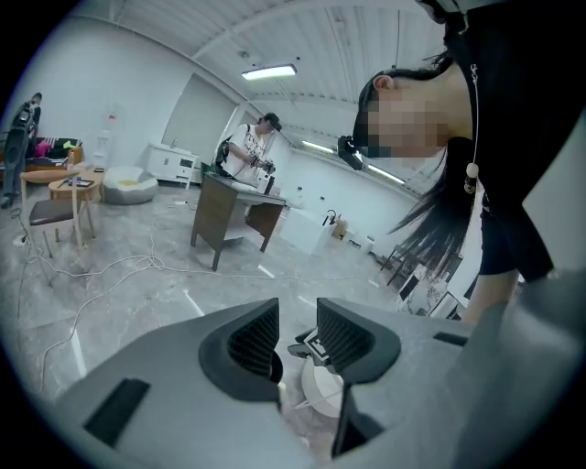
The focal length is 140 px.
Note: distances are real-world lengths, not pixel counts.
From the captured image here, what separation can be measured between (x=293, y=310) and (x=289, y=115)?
4391mm

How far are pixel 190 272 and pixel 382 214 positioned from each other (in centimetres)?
518.9

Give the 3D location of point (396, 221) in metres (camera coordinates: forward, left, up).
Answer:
(4.078, -3.503, 0.349)

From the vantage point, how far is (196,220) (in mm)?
1140

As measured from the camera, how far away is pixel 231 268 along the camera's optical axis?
3.978 feet

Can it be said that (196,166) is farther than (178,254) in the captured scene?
Yes

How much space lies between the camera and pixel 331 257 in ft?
8.64

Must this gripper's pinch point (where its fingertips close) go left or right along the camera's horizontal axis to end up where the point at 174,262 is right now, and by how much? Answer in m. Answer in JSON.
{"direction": "left", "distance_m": 1.006}

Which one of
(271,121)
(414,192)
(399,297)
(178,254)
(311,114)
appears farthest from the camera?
(414,192)

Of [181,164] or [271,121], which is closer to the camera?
[271,121]

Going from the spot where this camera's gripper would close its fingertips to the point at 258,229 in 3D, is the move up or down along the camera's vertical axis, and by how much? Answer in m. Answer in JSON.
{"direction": "up", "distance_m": 0.079}

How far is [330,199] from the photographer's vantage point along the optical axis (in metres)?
4.99

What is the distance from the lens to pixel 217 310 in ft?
2.57

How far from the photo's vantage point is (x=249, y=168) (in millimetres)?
1368

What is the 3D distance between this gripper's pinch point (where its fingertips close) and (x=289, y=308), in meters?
1.15

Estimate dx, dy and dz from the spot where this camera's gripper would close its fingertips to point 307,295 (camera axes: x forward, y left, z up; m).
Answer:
(1.223, -0.124, -0.602)

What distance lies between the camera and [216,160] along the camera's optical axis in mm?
1293

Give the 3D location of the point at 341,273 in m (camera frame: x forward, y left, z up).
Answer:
(2.145, -0.766, -0.689)

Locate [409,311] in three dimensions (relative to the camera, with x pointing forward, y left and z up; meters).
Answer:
(1.521, -1.714, -1.198)

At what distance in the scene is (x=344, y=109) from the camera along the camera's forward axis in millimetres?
1935

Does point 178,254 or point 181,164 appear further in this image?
point 181,164

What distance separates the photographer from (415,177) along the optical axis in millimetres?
2808

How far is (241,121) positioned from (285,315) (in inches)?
176.89

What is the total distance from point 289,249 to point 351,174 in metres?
3.97

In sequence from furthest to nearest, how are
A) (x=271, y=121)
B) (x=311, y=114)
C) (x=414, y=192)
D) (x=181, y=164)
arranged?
1. (x=414, y=192)
2. (x=311, y=114)
3. (x=181, y=164)
4. (x=271, y=121)

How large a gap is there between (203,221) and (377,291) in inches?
104.67

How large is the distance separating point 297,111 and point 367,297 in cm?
420.9
